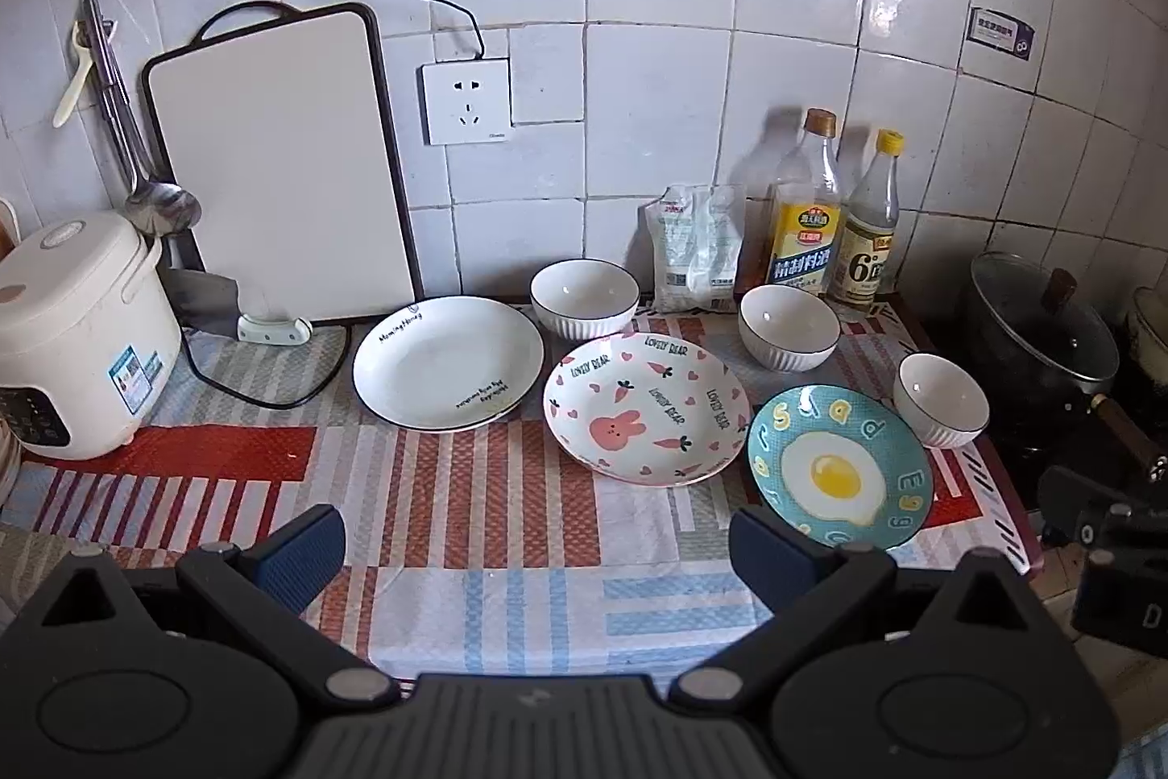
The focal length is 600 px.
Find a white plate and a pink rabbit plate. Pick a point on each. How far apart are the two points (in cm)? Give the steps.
White plate: pixel (448, 364), depth ≈ 65.4 cm
Pink rabbit plate: pixel (646, 408), depth ≈ 59.5 cm
Gap in the image plane ≈ 21.0 cm
Depth gap = 65.4 − 59.5 = 5.9 cm
Straight-line distance = √(gap in the image plane² + depth gap²) = √(21.0² + 5.9²) = 21.8 cm
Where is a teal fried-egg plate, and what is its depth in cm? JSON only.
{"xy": [840, 474], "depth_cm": 51.6}
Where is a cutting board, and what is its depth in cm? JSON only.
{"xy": [276, 166], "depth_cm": 58.0}
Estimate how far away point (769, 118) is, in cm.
58.1
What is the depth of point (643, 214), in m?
0.671
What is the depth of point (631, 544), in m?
0.487
